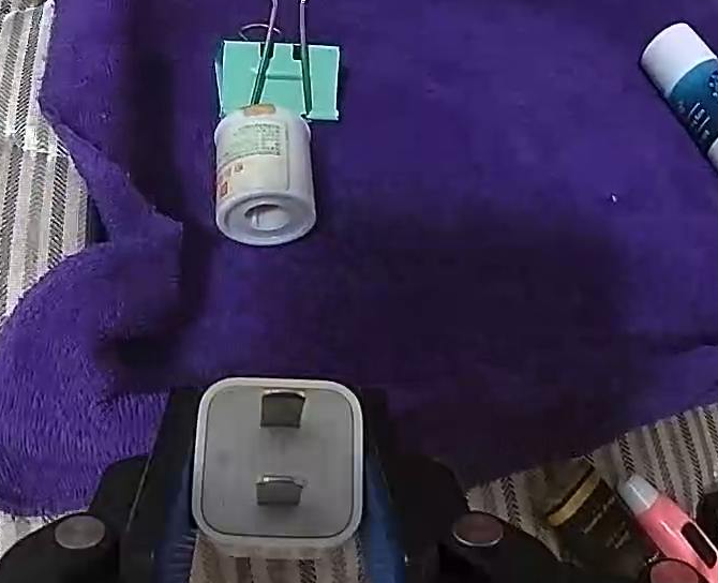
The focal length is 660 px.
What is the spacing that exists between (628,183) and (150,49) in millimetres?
197

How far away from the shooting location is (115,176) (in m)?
0.151

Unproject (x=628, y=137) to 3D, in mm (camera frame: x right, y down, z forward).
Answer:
(124, -67, 275)

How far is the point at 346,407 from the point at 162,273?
7.0 cm

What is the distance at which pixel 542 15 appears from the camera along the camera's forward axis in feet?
0.944

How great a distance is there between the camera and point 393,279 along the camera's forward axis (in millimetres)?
201

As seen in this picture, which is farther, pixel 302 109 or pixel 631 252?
pixel 631 252

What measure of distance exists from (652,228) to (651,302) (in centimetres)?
3.7

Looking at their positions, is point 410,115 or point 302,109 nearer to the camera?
point 302,109

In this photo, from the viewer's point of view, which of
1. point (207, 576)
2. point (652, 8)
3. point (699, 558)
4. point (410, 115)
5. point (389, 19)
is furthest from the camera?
point (652, 8)

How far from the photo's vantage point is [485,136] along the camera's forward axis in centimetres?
24.6

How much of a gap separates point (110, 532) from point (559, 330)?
0.167m

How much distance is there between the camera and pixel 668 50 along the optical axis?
28.4cm

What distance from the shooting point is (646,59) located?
0.970 ft

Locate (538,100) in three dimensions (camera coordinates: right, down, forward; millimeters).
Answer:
(79, -80, 268)

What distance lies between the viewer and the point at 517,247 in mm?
223

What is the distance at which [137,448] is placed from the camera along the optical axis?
0.126 metres

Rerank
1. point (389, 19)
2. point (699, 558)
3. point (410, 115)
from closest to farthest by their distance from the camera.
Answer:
point (699, 558) → point (410, 115) → point (389, 19)

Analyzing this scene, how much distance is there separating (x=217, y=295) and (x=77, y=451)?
66 mm

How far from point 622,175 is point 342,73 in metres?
0.125

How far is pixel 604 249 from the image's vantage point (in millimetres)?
236

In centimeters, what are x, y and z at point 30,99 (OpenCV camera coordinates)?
(-11.4, -6.6, 20.1)

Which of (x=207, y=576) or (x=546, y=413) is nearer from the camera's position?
(x=207, y=576)
